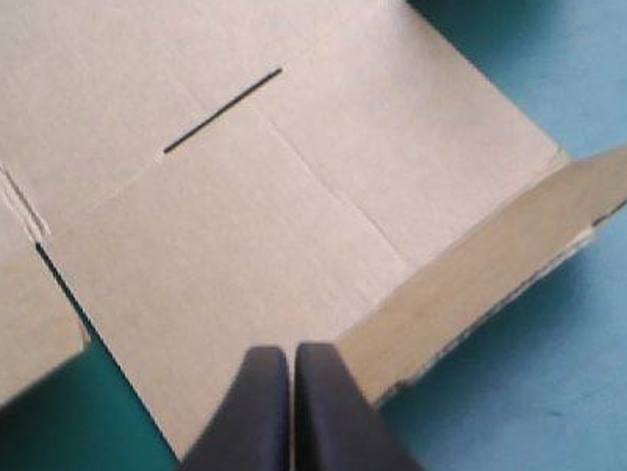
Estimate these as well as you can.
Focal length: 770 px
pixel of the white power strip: White power strip not found.
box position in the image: (183, 96)
